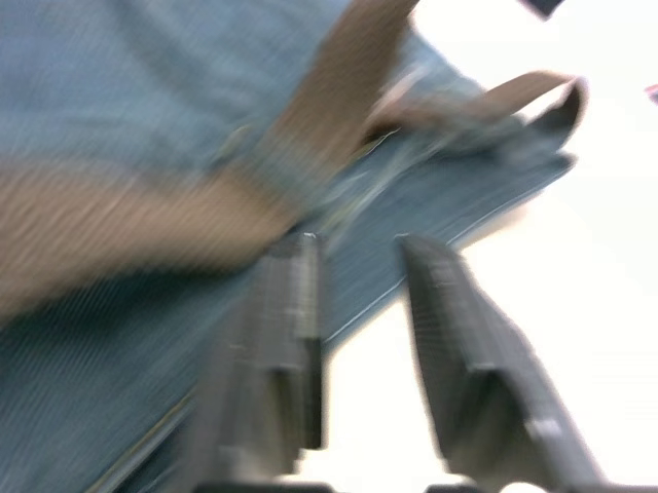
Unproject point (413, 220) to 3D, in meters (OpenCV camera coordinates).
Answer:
(0.038, -0.010, 0.168)

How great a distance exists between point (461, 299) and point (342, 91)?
0.104 metres

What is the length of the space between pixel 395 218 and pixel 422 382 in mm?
97

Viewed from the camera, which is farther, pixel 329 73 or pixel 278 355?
pixel 329 73

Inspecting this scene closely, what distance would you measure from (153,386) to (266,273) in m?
0.043

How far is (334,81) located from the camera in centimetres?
14.7

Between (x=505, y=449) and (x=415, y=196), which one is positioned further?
(x=415, y=196)

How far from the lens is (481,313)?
6.7 centimetres

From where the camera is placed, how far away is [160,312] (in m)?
0.099

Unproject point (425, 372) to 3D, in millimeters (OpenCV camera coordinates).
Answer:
(19, 24, 74)

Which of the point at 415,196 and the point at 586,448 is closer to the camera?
the point at 586,448

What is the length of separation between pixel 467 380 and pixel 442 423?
1.4 cm

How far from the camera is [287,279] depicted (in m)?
0.072

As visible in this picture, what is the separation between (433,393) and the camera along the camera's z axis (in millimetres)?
71

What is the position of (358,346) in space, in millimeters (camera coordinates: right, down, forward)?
(11, 33, 129)

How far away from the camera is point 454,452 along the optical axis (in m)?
0.069

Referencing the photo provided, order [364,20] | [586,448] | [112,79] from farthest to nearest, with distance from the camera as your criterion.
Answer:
1. [112,79]
2. [364,20]
3. [586,448]

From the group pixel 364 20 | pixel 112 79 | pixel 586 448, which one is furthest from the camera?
pixel 112 79

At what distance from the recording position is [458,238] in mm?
169

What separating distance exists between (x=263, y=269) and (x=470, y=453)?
48 mm

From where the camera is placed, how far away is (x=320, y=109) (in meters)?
0.151

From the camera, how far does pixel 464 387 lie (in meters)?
0.061
